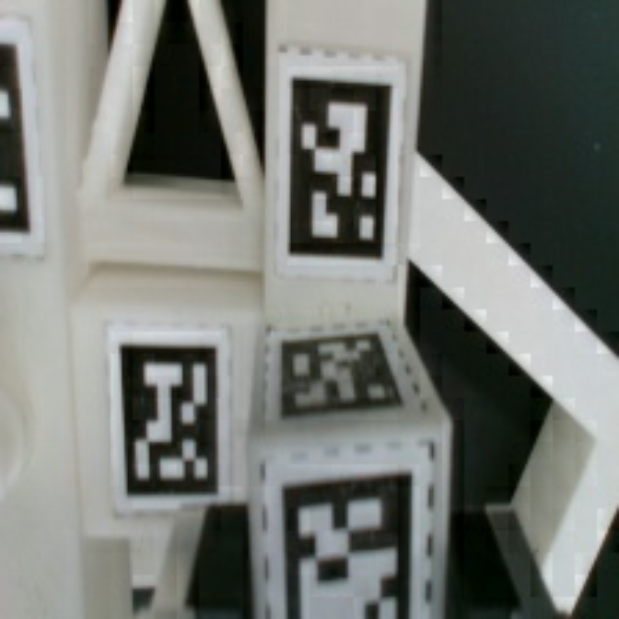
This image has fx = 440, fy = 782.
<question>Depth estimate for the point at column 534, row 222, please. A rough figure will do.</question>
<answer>19 centimetres</answer>
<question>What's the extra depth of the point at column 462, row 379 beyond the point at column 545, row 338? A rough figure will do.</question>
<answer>3 centimetres</answer>
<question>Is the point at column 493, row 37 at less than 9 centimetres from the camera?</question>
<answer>no</answer>
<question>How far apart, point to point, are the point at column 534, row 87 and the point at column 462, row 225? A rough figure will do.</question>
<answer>6 centimetres</answer>
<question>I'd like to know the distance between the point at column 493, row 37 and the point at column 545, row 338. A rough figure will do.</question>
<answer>7 centimetres</answer>
